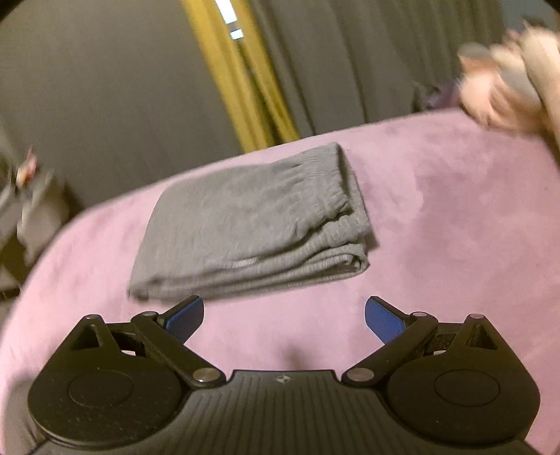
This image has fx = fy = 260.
Q: Does the spot at pixel 324,36 lie farther from the camera than the spot at pixel 223,213?
A: yes
Q: Give the depth of the spot at pixel 190,360 relative to the camera. I need it in m. Roughly is fine. Tell me briefly.
A: About 0.06 metres.
Q: How far from the camera would you say the spot at pixel 139,260 is? I need it in m. Roughly is fine. Tell me briefly.
A: About 0.34 metres from the camera.
Q: From the camera, how far is the spot at pixel 281,365? I need it in m. Roughly is fine. Tell me briefly.
A: 0.25 metres or so.
Q: I'd like the distance from the camera to the spot at pixel 215,310. I need it in m. Roughly is fine. Tell me briefly.
A: Around 0.32 metres.
Q: Distance of the spot at pixel 262,118 from the lens? I need it in m. Roughly is fine. Tell me briefly.
A: Estimated at 1.09 metres.
